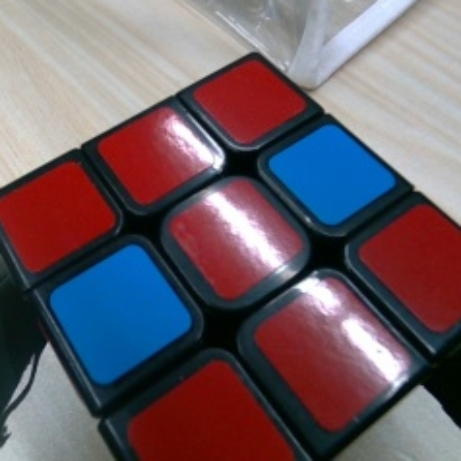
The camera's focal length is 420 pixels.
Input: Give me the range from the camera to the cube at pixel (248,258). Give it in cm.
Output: Roughly 6.2 cm from the viewpoint.
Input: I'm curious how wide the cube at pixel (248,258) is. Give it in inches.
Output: Best guess: 0.7 in.
